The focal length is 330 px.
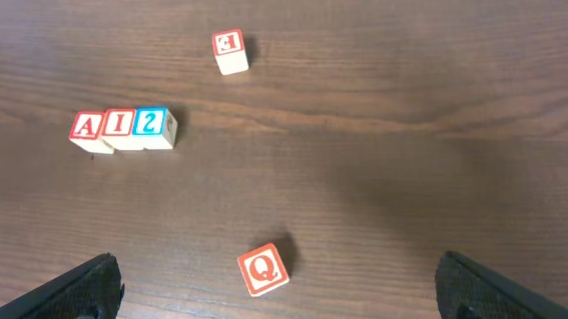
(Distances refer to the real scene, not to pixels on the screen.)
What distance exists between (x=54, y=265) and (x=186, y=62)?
237mm

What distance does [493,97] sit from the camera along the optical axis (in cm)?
31.7

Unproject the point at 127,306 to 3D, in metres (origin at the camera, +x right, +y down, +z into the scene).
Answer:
(-0.130, 0.123, 0.264)

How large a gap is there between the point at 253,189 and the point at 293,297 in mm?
97

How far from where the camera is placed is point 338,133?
313 millimetres

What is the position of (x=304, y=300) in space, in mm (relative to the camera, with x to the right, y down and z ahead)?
(16, 113, 259)

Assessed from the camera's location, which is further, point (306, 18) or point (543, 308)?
point (306, 18)

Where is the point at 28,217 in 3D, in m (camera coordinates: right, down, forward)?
(-0.244, 0.055, 0.299)

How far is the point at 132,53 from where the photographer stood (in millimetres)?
367

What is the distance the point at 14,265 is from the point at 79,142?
124mm

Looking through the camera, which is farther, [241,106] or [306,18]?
[306,18]

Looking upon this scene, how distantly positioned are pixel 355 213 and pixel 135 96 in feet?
0.84

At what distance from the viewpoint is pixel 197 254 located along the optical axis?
27.8cm

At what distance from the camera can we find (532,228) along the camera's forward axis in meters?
0.27

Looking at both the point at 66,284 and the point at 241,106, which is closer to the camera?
the point at 66,284

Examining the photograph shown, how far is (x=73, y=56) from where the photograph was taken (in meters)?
0.37

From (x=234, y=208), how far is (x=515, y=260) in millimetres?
232

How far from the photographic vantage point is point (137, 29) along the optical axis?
1.249 feet

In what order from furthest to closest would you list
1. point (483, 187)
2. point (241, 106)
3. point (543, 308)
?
point (241, 106), point (483, 187), point (543, 308)

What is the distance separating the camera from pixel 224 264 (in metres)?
0.27

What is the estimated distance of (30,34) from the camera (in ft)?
1.28

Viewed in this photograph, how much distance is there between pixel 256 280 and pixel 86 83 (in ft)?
0.95

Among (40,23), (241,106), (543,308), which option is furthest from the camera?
(40,23)
